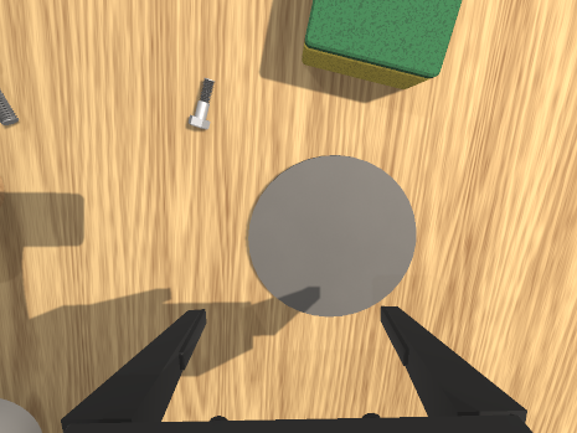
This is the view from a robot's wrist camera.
the coaster at 331,236 to the bolt at 202,107 dist: 0.096 meters
point-to-point distance pixel 24,343–pixel 329,269: 0.193 meters
the coaster at 331,236 z-depth: 0.195 meters
pixel 372,405 vs the bolt at 202,107 depth delta: 0.048 meters
est. distance pixel 122,66 to pixel 148,62: 0.013 meters
more distant: pixel 148,62 or pixel 441,30: Pixel 148,62
d(pixel 540,344, pixel 372,405): 0.113 meters
pixel 540,344 z-depth: 0.214 meters
